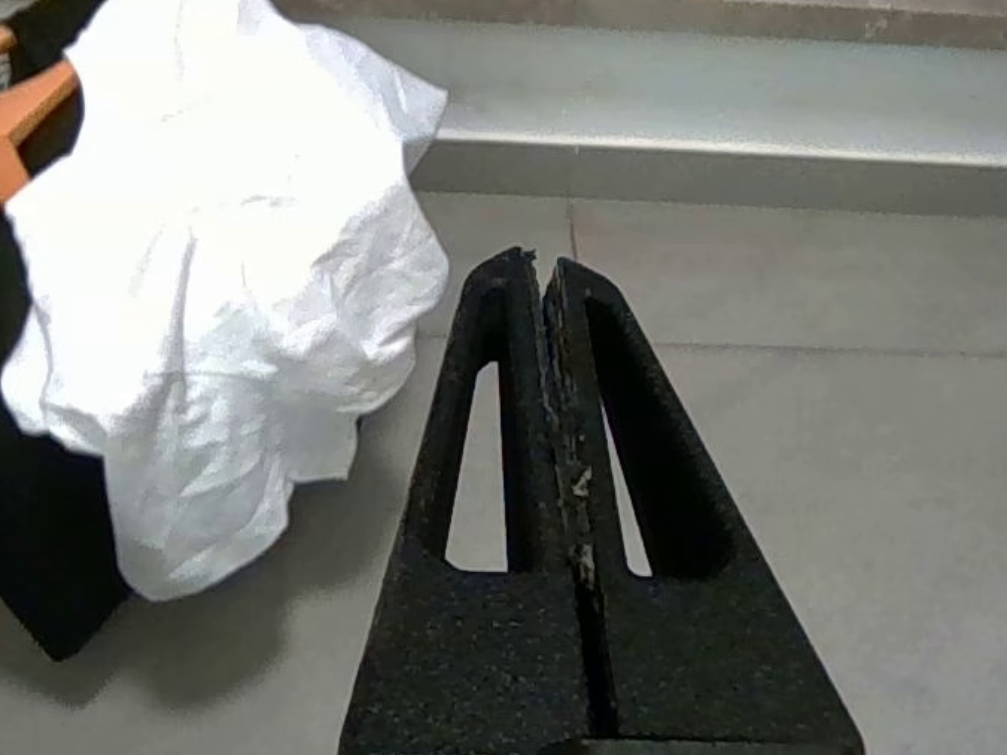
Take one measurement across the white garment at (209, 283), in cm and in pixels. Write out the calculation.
Real size ≈ 25.0 cm
Opposite edges: (48, 167), (378, 406)
Size in pixels = √((378 - 48)² + (406 - 167)²) = 407 px
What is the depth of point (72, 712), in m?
0.72
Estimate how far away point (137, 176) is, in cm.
56.2
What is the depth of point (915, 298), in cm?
107.3
